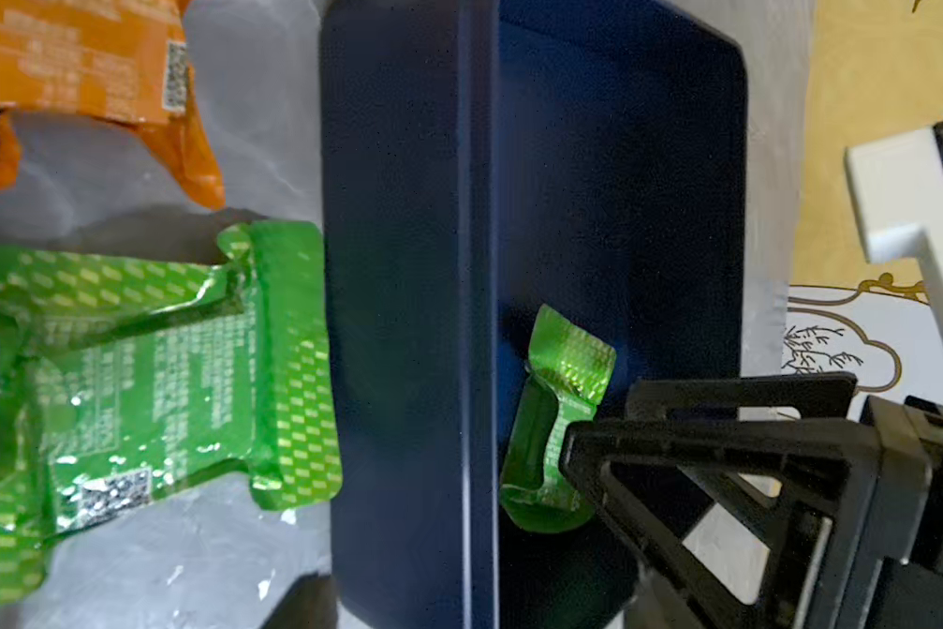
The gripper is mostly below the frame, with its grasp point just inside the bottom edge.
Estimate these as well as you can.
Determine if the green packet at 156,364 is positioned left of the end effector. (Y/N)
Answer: Y
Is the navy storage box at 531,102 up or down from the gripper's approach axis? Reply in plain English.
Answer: To aim directly at the navy storage box at 531,102, the end effector must shift, in its own frame, up.
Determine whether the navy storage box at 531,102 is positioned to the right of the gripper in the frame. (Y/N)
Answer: Y
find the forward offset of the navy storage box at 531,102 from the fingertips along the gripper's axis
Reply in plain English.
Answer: The gripper's remaining advance to be level with the navy storage box at 531,102 is 7.2 in.
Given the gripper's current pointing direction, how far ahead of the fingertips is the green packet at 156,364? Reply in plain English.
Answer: The remaining forward travel before the fingers are even with the green packet at 156,364 is 1.8 in.
